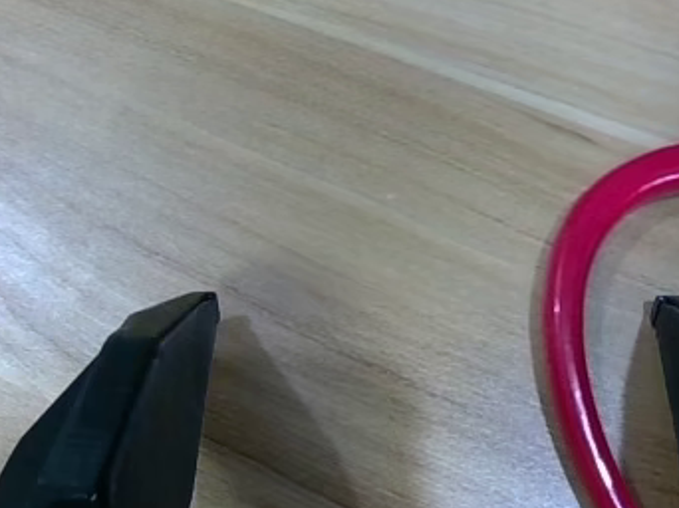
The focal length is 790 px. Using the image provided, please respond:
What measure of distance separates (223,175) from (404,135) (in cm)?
3.1

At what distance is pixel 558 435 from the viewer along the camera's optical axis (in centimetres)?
11.5

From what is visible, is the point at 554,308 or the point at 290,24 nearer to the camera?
the point at 554,308

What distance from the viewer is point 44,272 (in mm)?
133

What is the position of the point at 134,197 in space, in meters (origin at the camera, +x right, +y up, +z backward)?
(-0.035, 0.010, -0.136)

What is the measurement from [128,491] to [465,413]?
0.055 metres

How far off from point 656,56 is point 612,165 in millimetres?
23

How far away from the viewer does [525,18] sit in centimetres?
14.0

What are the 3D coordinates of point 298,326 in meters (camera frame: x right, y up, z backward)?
(-0.006, -0.011, -0.125)

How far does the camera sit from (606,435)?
0.115 meters

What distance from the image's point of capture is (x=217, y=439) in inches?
4.76

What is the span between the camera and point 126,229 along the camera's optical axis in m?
0.134

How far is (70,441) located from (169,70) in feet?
0.269

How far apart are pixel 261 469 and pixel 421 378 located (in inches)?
1.11

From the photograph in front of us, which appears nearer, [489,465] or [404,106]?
[489,465]

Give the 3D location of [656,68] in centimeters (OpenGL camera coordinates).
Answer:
(5.5, 3.2, -13.4)

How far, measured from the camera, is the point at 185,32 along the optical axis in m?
0.146

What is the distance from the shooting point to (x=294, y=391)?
0.122 m

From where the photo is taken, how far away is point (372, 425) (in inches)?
4.67

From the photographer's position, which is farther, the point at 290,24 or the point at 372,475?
the point at 290,24

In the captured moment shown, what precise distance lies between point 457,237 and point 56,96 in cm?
7.6
